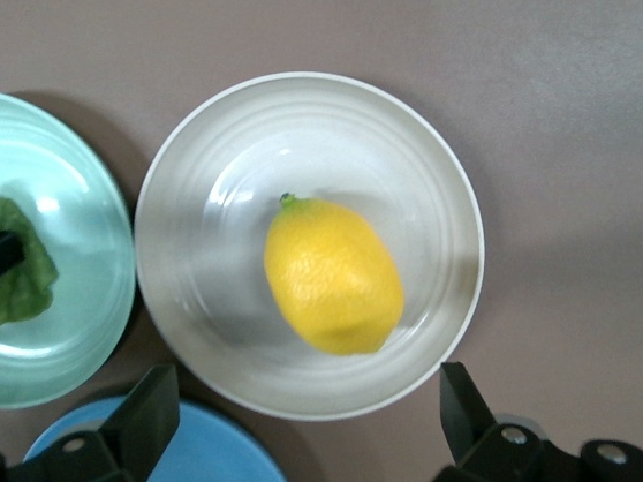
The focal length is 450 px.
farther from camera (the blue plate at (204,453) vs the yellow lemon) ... blue plate
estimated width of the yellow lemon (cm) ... 7
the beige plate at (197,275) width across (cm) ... 20
